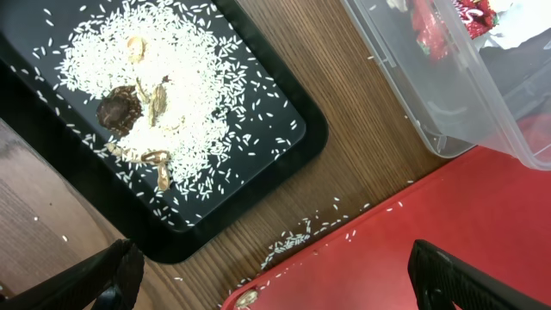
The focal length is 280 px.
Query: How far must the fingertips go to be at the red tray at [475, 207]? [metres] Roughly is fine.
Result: Around 0.29 m, I'd say.
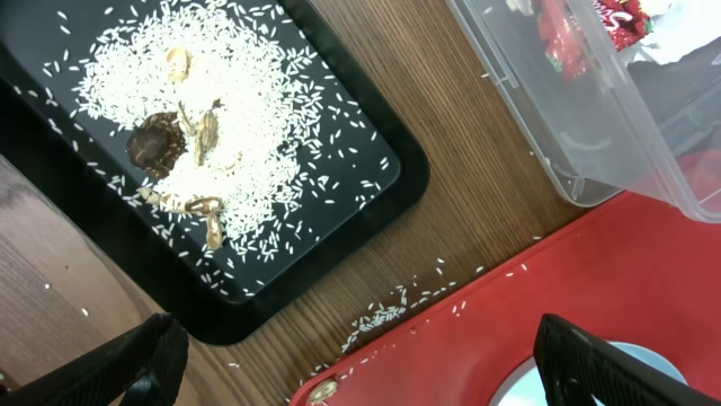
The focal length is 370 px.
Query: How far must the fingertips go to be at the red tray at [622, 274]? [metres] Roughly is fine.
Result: Around 0.29 m, I'd say.
